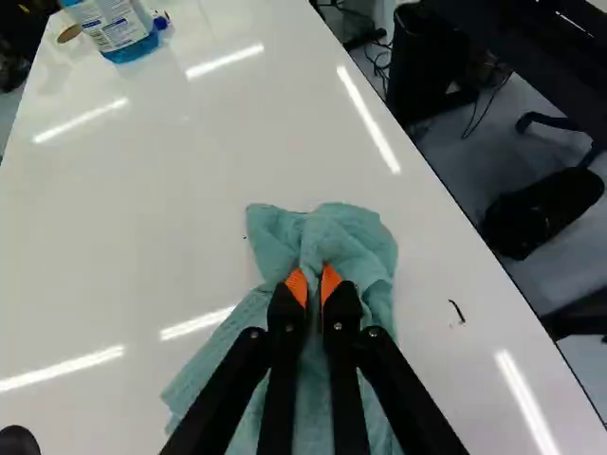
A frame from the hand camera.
how far away is the white table located at 115,218 from the camera in this shot
Give it in metres.
0.275 m
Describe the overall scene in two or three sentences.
A black gripper with orange tips is pinching a crumpled teal cloth on a glossy white table. A clear bottle of blue liquid stands near the top left, and ceiling lights reflect off the table. A grey floor with dark items and cables is visible on the right.
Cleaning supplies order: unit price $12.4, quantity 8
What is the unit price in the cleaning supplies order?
$12.4
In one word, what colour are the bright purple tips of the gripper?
Orange
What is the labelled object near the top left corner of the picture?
A bottle of blue liquid
